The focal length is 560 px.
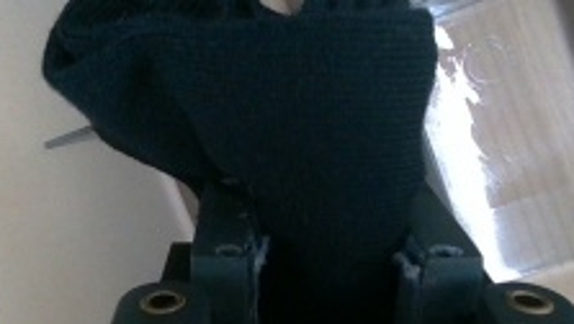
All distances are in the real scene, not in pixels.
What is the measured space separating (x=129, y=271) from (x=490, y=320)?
4.08 inches

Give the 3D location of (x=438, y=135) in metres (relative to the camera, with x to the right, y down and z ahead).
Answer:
(0.037, -0.006, 0.138)

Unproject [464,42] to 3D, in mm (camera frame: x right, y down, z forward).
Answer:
(42, -28, 135)

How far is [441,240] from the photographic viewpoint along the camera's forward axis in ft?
0.260

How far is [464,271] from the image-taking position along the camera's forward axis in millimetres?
75

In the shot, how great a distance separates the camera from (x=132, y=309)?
0.068 metres

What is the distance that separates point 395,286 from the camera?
0.281ft

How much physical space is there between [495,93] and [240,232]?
0.084m

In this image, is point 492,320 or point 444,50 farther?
point 444,50

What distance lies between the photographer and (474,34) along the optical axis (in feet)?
0.443

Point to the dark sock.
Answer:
(289, 122)

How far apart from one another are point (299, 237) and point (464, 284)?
25 millimetres

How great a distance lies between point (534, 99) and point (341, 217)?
0.250 ft

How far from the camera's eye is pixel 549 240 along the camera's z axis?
0.140m

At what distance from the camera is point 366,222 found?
0.278ft

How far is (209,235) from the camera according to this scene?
0.260 ft
